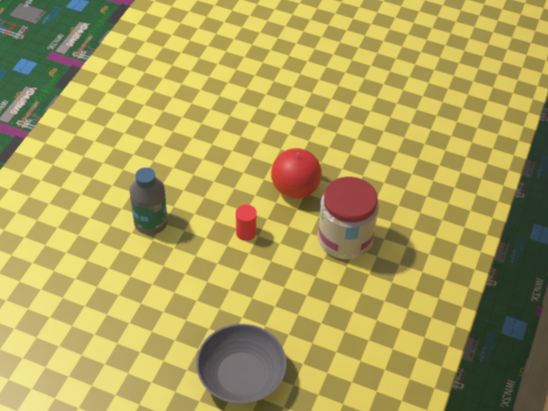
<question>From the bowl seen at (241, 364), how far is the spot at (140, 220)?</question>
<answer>0.28m.</answer>
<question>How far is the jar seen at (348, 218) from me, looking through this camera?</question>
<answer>1.42m.</answer>
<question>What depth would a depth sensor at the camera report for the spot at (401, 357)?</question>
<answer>1.39m.</answer>
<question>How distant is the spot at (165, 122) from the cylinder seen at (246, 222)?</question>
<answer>0.30m.</answer>
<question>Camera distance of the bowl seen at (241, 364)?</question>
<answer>1.38m.</answer>
